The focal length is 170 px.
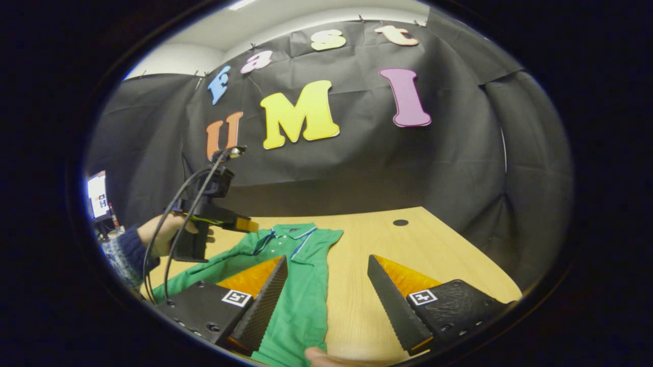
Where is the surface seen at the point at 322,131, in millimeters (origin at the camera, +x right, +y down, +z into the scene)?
(-20, -251, 610)

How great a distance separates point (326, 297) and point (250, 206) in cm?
63.4

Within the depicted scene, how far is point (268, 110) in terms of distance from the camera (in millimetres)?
659

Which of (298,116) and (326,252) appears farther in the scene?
(298,116)

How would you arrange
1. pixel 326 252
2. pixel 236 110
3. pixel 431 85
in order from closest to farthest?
pixel 326 252, pixel 431 85, pixel 236 110

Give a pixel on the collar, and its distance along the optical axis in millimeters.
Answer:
(288, 232), 529 millimeters

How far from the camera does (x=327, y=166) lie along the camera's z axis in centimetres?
62.1

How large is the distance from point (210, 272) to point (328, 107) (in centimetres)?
76.8

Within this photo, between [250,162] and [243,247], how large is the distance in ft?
1.462

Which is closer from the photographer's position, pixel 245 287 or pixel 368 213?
pixel 245 287

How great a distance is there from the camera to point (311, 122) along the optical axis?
2.025ft

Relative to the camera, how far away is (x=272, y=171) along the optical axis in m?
0.673

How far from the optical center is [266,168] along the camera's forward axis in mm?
679

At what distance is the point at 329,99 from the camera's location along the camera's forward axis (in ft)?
1.936

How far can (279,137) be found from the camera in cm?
65.6

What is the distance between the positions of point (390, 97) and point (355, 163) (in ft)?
1.103

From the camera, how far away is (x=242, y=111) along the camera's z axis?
0.709 metres

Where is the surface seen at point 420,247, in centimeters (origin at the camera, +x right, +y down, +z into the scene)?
(23.6, 17.5, 34.3)
